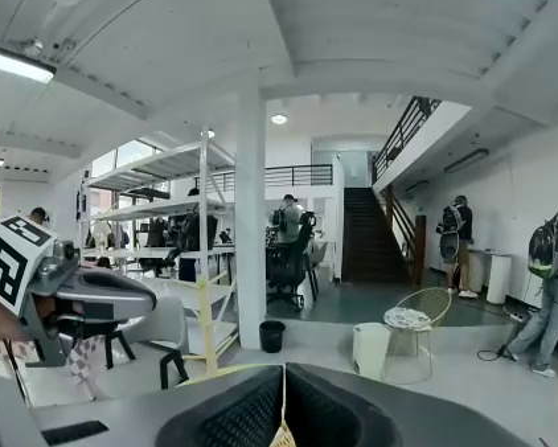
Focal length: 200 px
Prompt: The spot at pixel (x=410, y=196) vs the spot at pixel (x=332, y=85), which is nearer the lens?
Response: spot at pixel (x=332, y=85)

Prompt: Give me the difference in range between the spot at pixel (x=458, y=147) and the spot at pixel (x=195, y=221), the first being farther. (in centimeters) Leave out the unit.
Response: 139

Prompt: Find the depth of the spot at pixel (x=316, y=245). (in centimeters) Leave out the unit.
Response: 267

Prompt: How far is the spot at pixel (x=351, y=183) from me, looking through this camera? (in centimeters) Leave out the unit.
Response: 769

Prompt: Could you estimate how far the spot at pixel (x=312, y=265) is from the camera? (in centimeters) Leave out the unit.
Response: 257

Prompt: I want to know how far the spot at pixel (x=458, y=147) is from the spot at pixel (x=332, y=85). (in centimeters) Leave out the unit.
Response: 283

